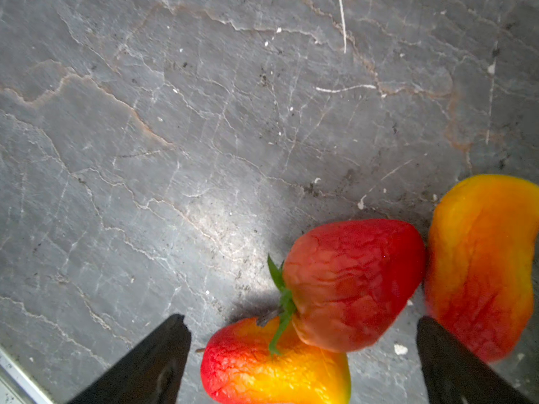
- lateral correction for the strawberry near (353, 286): right by 2.2 centimetres
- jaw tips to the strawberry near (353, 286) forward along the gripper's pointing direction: 1.3 centimetres
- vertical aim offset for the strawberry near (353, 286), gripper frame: up by 0.5 centimetres
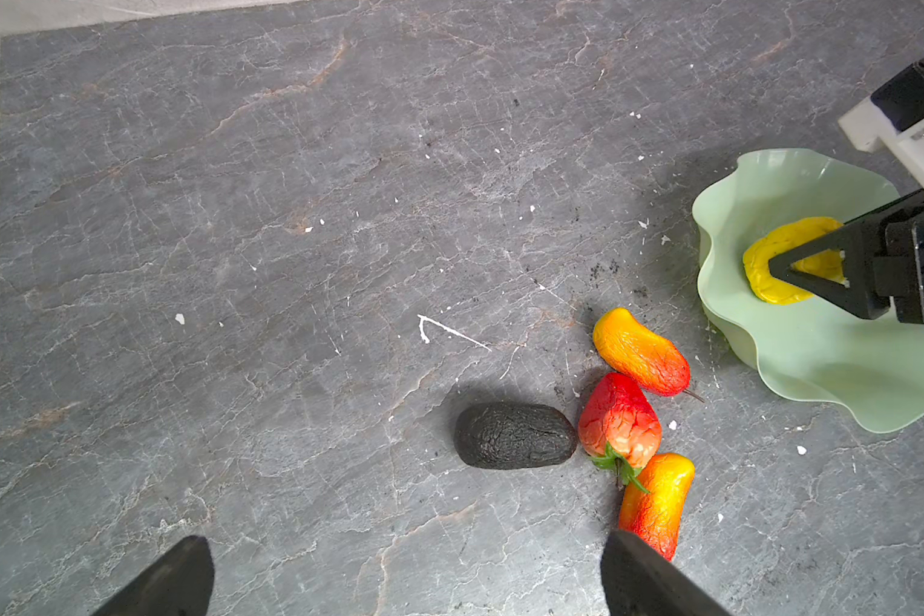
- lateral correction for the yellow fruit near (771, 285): right by 32.2 centimetres
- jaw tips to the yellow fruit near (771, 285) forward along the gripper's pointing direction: 27.0 centimetres
